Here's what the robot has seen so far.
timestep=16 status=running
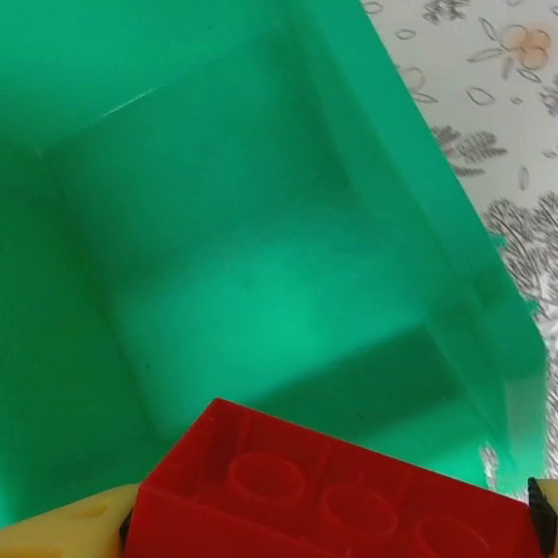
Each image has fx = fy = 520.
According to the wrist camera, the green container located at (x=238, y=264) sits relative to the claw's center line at 0.012 metres up.
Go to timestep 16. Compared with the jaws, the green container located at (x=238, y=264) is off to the left.
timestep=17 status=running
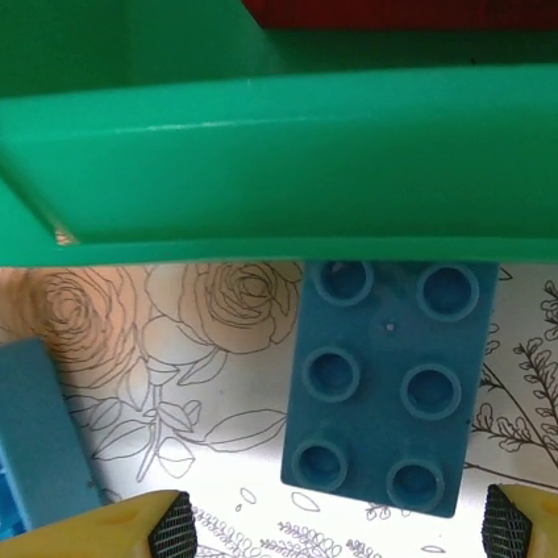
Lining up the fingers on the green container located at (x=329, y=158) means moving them 0.002 metres left and 0.063 metres up.
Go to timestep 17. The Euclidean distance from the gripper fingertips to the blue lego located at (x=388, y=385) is 0.027 metres.
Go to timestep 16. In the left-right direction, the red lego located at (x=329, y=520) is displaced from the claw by 0.002 metres left.
